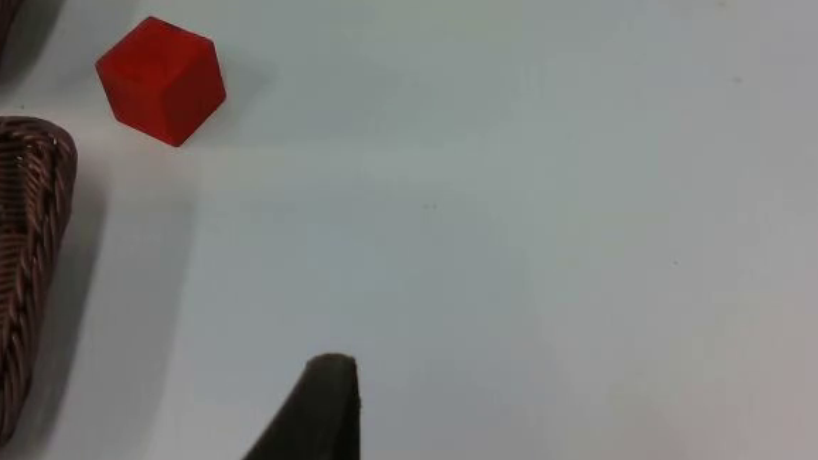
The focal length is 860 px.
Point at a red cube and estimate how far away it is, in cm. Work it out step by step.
Location: (160, 77)
Opposite edges: (121, 121), (204, 38)
Apparent size = sqrt((204 - 121)^2 + (121 - 38)^2) = 117 px
Physical size: about 7.4 cm
Depth = focal length * physical size / apparent size = 860 * 7.4 / 117 = 54.4 cm
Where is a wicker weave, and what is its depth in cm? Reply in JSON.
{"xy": [9, 166], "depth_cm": 45.6}
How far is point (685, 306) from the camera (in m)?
0.44
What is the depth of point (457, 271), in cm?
46.1
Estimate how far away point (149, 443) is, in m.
0.41
